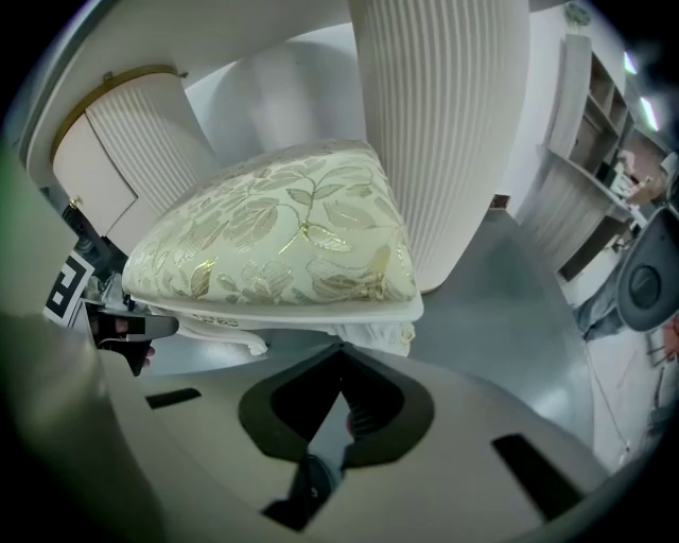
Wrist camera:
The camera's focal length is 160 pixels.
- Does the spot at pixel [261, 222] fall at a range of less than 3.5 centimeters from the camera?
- No
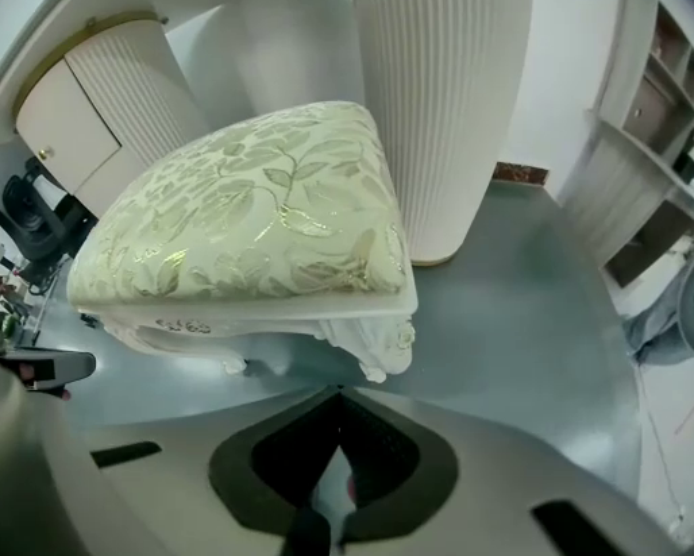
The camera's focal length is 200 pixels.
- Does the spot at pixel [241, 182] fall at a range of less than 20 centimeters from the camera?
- Yes
